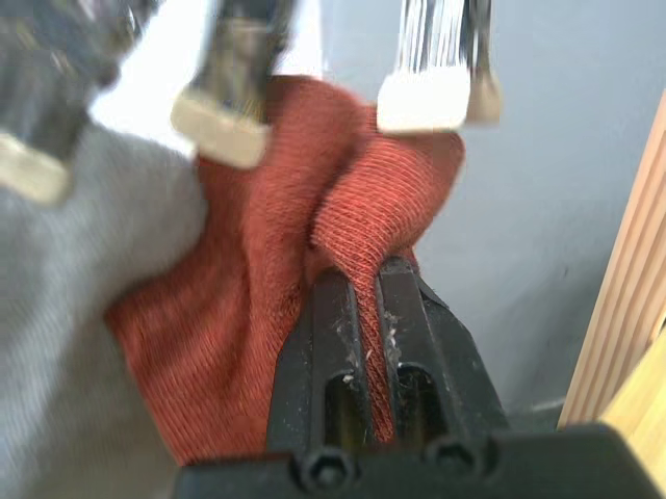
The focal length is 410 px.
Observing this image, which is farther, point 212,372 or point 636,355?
point 636,355

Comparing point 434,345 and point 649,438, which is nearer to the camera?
point 434,345

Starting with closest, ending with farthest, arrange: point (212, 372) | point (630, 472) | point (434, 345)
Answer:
point (630, 472) → point (434, 345) → point (212, 372)

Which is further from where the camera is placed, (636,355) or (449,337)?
(636,355)

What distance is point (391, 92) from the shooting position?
0.291 feet

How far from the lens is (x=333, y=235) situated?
0.087 m

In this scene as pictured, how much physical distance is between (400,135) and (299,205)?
0.028 m

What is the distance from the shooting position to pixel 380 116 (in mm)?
92

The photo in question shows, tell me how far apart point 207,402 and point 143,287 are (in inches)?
1.22

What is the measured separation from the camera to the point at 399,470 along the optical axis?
5.0cm

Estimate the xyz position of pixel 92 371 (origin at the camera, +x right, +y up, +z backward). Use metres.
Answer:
(-0.055, -0.028, -0.091)

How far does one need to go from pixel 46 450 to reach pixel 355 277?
7.9cm

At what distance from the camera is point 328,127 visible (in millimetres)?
91

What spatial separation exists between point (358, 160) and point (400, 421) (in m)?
0.056

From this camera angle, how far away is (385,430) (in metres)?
0.075

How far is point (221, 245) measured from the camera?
3.91 inches

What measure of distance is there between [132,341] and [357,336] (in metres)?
0.054

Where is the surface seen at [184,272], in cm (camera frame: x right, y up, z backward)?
(-3.6, -0.6, -9.8)

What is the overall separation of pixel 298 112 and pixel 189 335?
0.187ft

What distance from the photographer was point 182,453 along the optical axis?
95mm

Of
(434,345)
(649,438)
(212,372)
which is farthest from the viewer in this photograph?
(649,438)

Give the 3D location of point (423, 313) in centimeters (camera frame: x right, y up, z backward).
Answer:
(1.6, -1.2, -7.4)

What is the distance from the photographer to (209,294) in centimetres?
9.9
